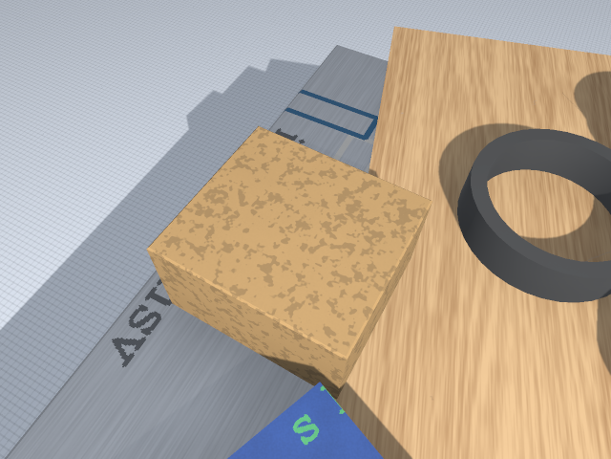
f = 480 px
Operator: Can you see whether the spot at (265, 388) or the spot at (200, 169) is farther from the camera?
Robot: spot at (200, 169)
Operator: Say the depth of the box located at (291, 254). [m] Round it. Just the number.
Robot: 0.18
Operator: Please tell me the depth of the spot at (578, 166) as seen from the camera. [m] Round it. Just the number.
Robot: 0.26
